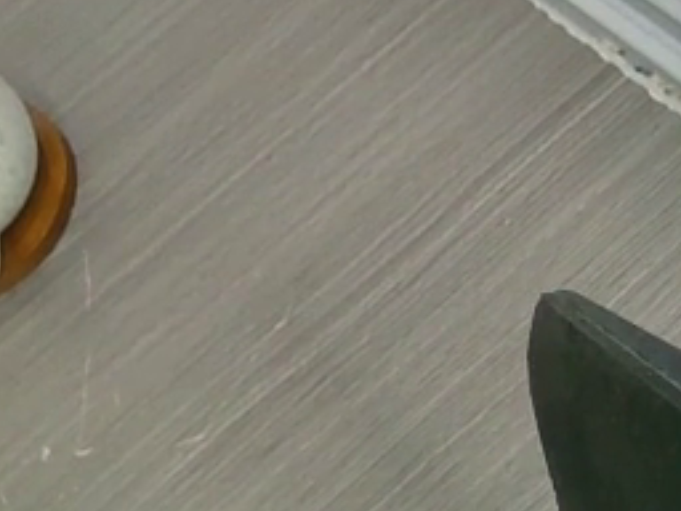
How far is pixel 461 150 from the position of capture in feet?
1.495

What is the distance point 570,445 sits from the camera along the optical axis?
136 millimetres

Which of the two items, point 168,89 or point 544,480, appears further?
point 168,89

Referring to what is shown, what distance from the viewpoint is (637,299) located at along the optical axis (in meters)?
0.415

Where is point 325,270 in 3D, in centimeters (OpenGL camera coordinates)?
(-0.7, -0.6, -44.8)

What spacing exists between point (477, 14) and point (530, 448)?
0.654 feet

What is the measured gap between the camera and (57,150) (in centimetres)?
48.6

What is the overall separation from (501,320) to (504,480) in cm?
6.2

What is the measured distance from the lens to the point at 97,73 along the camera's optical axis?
0.519 metres

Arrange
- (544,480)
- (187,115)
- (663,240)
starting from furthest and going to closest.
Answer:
(187,115)
(663,240)
(544,480)

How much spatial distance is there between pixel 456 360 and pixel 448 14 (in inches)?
6.54

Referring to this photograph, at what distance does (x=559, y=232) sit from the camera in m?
0.432

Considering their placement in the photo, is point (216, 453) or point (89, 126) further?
point (89, 126)

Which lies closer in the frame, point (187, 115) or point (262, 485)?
point (262, 485)

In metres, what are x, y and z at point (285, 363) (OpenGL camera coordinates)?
(-0.023, -0.044, -0.435)

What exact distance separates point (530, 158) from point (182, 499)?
201mm

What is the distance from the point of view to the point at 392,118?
1.543ft

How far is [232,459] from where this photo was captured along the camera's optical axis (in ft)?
1.390

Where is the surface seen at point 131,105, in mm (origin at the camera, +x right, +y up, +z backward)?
(-103, 74, -506)

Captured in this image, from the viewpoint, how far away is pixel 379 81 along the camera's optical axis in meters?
0.480

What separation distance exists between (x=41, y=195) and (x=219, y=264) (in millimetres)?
93

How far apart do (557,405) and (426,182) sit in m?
0.317

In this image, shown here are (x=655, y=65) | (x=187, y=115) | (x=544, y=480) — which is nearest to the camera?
(x=544, y=480)
